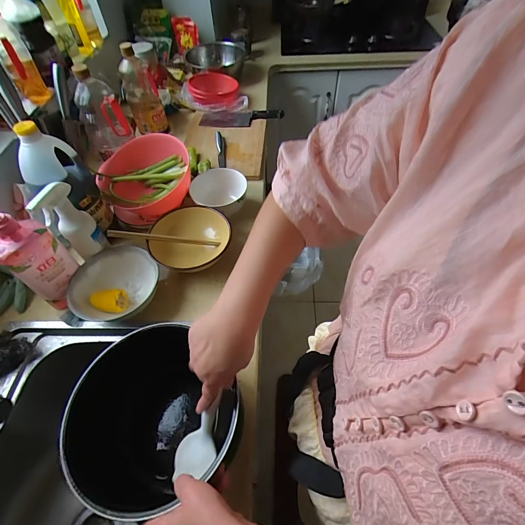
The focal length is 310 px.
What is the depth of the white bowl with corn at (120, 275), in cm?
63.4
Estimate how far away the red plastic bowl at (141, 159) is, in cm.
77.2
